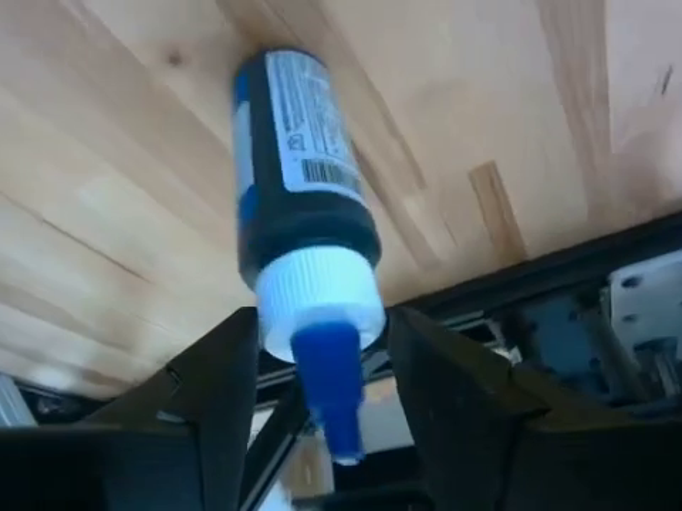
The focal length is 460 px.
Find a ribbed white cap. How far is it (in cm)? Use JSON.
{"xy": [316, 288], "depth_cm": 9.6}
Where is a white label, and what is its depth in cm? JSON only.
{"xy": [318, 168], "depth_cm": 11.3}
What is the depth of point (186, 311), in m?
0.284
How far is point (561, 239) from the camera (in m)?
0.248
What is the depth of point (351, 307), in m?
0.096
